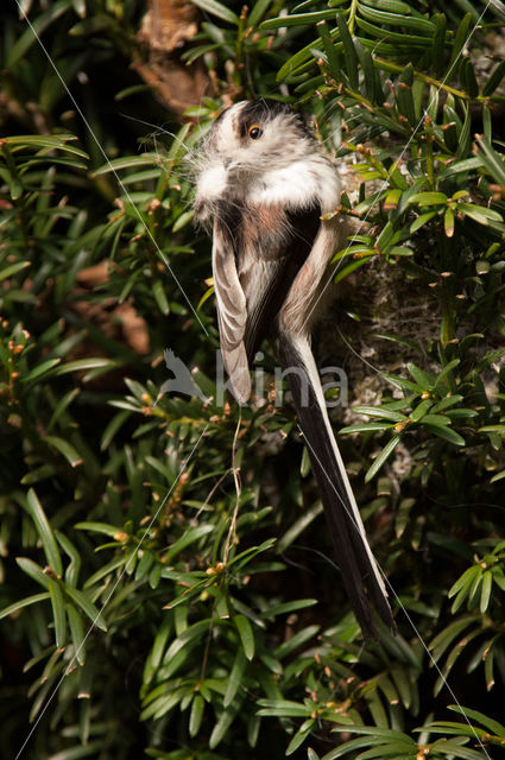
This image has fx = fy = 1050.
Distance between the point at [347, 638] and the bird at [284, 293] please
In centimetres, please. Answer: 8.9 centimeters
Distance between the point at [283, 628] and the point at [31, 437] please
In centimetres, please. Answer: 8.7 centimeters
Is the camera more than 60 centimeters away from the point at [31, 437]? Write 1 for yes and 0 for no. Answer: 0
